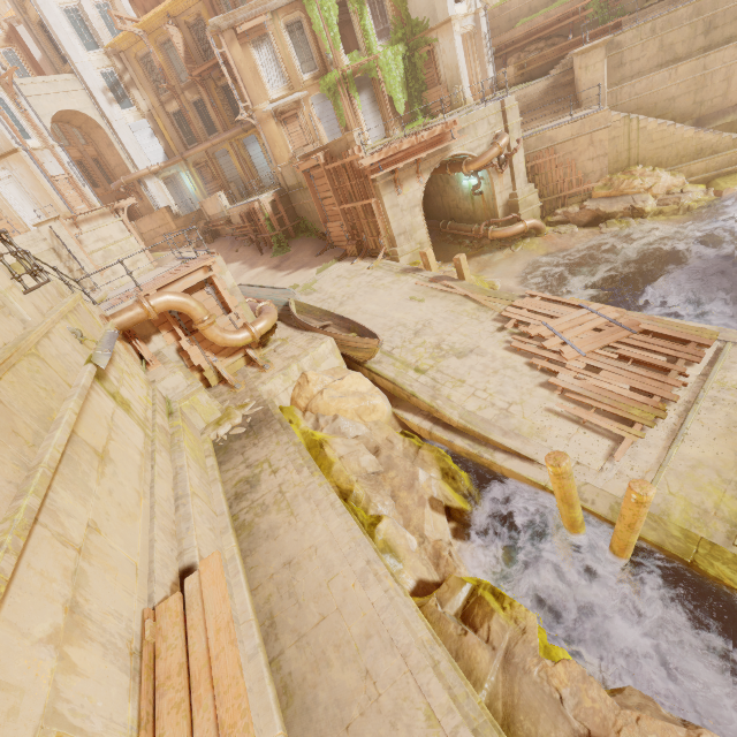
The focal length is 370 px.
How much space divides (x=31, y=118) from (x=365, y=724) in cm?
3696

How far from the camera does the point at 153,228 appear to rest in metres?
33.4

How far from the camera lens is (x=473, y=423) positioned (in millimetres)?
9547

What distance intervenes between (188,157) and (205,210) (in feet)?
20.2

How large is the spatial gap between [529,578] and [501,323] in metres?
7.72

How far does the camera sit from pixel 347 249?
19.1 metres

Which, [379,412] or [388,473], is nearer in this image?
[388,473]

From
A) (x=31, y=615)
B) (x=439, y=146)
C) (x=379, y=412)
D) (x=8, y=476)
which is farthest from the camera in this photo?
(x=439, y=146)

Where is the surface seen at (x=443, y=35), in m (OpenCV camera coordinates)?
(4.58, -20.26, 22.39)

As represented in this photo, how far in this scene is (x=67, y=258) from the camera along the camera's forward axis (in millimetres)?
15656

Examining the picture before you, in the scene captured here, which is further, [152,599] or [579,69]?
[579,69]

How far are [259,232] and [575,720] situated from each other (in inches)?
978

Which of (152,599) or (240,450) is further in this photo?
(240,450)

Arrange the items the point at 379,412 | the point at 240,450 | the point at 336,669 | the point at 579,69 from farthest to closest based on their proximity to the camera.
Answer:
the point at 579,69 > the point at 379,412 > the point at 240,450 > the point at 336,669

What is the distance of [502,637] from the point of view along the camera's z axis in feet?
17.1

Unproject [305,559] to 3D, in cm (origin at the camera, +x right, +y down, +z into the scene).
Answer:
(-93, 284, 549)

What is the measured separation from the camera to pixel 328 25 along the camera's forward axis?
22375mm

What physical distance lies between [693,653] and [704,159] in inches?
803

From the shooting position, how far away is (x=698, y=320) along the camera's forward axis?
11.7 metres

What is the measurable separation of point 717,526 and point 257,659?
25.2 ft

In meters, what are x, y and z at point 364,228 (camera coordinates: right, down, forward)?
(-0.20, -7.09, 18.67)

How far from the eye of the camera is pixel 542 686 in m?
4.67

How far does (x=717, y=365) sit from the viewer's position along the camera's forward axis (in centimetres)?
893
